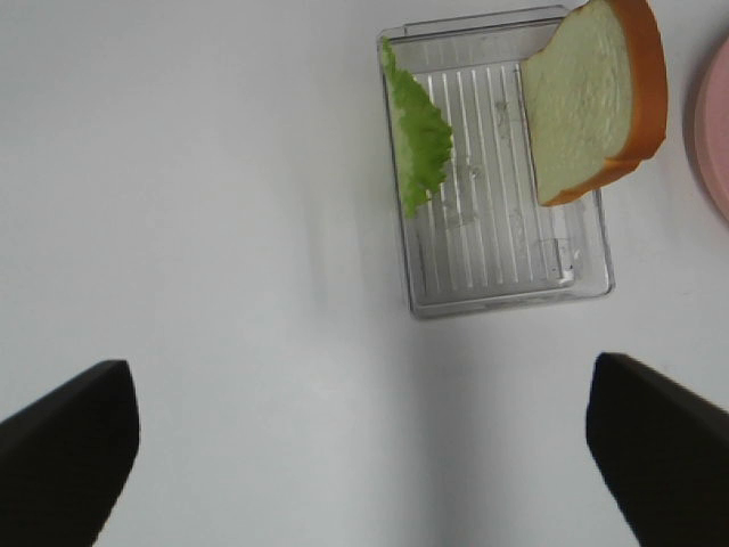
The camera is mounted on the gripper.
(1) my fingertips and the lettuce: how far apart?
A. 307mm
B. 72mm
C. 35mm
D. 149mm
Solution: A
(2) Vertically, in the tool's frame, how far is it from the tool tip's line to the crust at [646, 136]?
A. 24mm up
B. 24mm down
Solution: A
(3) What forward distance along the approach axis separates the fingertips from the crust at [646, 136]?
A. 312mm
B. 181mm
Solution: B
(4) Lateral offset direction of the crust at [646, 136] relative to the TCP: left or right?
A. right
B. left
Solution: A
